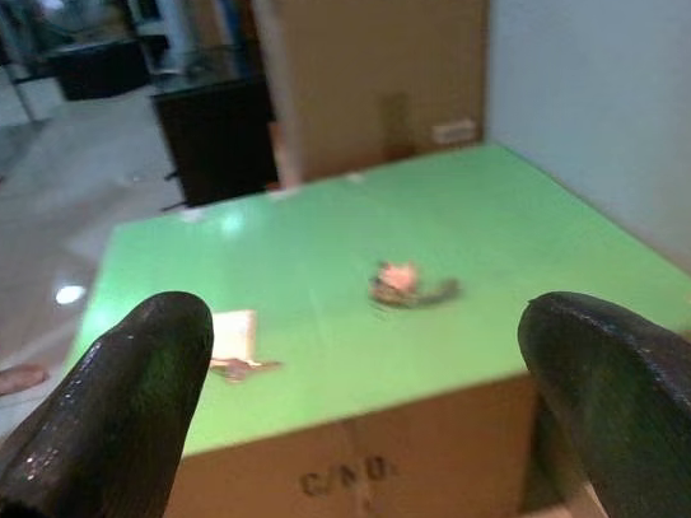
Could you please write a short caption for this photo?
Two dark gripper fingers reach over a green surface with a few small items on it.
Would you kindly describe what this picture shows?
It is a blurry indoor view past two dark gripper fingers of a green surface holding a few small items, with brown cardboard in front and behind, a pale wall to the right and a shiny floor to the left.
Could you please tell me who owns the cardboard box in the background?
Sorry, I can't tell from the photo.
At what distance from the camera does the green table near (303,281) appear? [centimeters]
61.5 cm.
